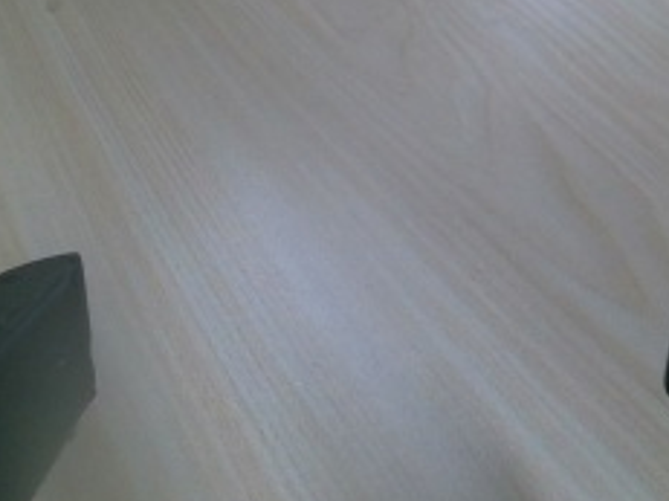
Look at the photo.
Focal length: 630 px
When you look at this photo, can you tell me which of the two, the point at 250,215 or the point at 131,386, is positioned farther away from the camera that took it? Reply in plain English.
The point at 250,215, it's more distant.
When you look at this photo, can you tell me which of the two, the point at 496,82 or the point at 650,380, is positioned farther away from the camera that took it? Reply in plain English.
The point at 496,82, it's more distant.
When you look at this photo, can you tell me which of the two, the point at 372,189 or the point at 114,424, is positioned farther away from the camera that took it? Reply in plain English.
The point at 372,189, it's more distant.
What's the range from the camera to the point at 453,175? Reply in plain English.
The point at 453,175 sits about 0.184 m away.
